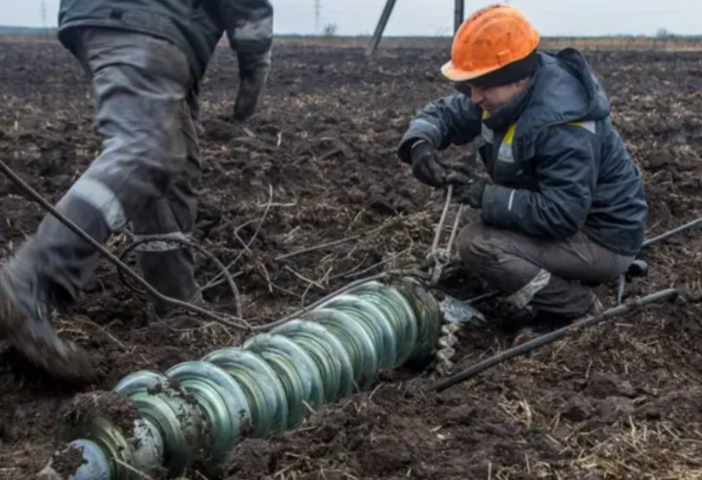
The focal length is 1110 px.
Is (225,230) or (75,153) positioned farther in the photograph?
(75,153)

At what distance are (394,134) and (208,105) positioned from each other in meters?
3.90

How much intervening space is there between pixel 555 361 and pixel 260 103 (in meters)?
9.34

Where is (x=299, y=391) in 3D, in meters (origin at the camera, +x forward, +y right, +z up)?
(3.70, -0.17, -0.51)

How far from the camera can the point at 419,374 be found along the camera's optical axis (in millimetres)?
4668

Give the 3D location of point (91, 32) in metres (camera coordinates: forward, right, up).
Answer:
(4.60, -1.08, 0.86)

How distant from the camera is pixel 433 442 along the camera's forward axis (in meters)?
3.50

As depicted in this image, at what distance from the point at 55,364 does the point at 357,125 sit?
24.3ft

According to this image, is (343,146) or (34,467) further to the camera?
(343,146)

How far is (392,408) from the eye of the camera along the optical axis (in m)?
3.81

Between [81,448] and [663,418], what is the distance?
1.88 meters

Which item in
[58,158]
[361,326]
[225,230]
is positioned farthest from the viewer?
[58,158]

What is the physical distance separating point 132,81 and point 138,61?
0.30ft

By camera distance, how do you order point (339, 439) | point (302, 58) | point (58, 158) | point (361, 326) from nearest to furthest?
point (339, 439) < point (361, 326) < point (58, 158) < point (302, 58)

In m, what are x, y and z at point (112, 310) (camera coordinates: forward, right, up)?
(5.22, -1.12, -0.33)

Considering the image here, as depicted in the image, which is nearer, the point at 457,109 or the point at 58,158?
the point at 457,109

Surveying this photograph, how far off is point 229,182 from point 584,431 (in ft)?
15.6

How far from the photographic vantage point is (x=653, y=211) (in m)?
7.16

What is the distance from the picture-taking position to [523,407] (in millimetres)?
3904

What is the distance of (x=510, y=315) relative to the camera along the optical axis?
16.9ft

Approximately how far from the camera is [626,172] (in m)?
5.09

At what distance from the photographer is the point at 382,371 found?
4.35 metres

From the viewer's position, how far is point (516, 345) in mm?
4672
